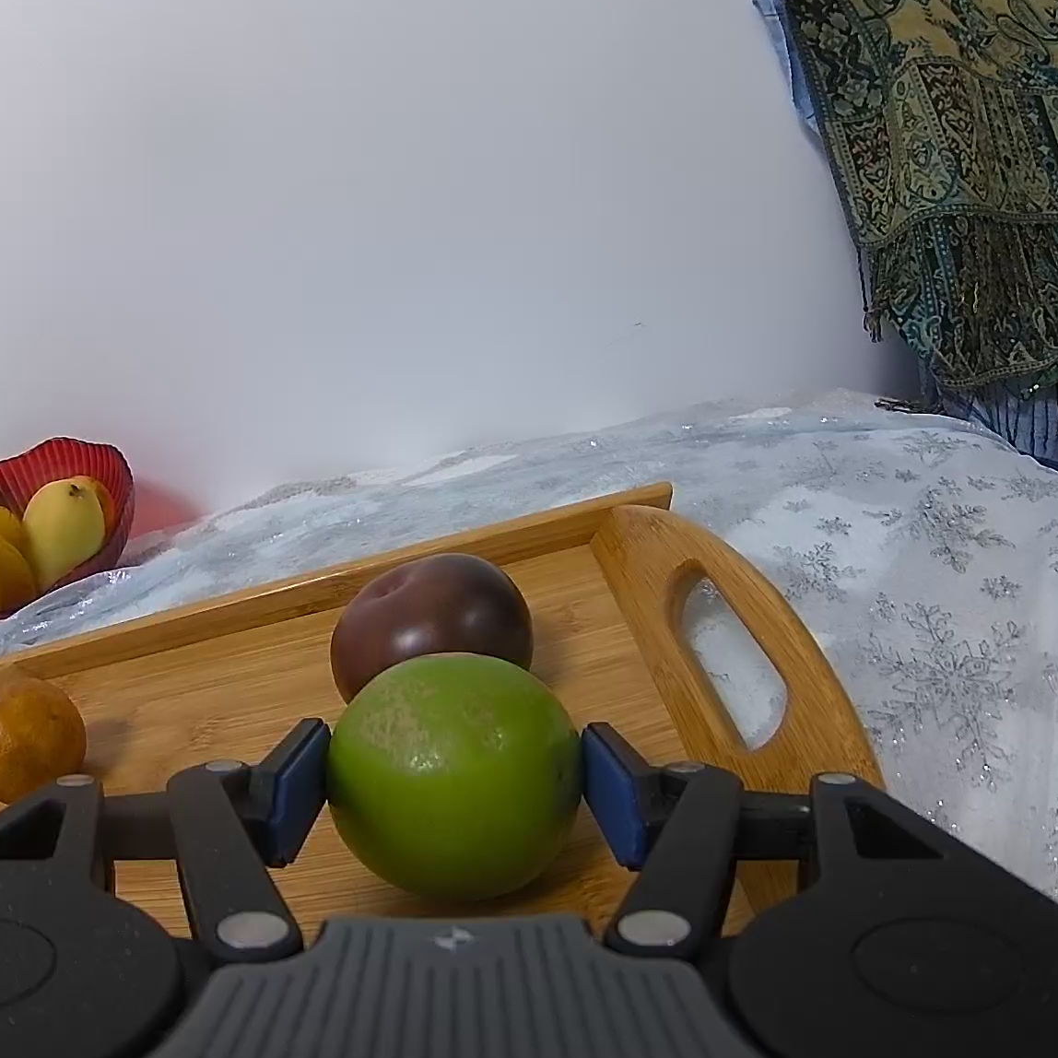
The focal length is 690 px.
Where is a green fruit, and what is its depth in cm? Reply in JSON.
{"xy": [454, 777], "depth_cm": 11.4}
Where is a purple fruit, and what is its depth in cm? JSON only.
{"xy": [431, 619], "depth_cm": 19.9}
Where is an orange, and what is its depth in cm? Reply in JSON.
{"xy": [25, 736], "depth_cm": 21.3}
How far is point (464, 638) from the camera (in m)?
0.197
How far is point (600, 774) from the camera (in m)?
0.118
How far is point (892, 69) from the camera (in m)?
0.374
